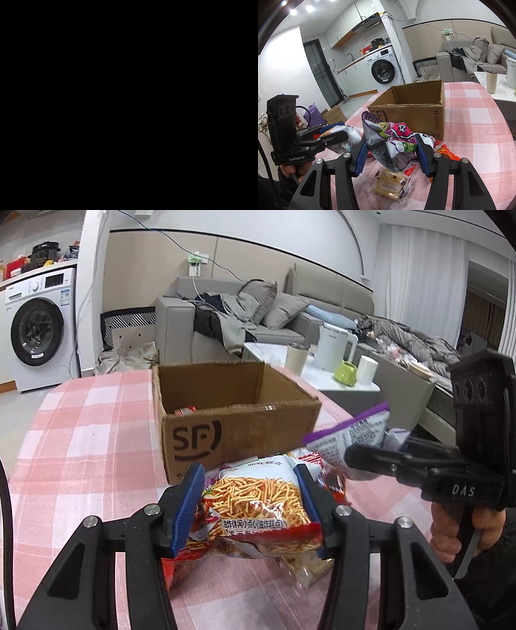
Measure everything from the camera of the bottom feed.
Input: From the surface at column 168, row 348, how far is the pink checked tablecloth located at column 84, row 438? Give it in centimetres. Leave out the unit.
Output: 139.2
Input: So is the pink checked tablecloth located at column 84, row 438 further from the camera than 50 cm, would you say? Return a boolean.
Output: false
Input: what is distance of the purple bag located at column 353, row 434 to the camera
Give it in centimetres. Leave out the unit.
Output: 17.4
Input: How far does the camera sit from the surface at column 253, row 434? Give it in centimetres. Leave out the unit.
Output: 29.4
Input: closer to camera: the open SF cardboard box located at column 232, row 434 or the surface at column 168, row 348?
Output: open SF cardboard box located at column 232, row 434
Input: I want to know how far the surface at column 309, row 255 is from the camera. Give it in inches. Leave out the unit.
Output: 89.7
